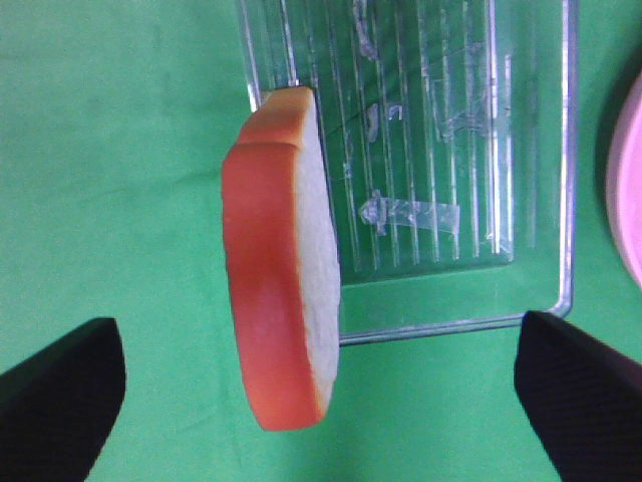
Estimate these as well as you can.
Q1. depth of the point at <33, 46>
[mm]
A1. Roughly 239 mm.

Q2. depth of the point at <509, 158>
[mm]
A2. Roughly 262 mm.

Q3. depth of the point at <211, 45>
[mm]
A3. Roughly 242 mm.

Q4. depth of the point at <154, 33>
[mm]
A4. Roughly 239 mm.

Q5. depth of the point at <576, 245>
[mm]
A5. Roughly 279 mm.

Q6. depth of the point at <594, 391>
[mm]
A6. Roughly 92 mm.

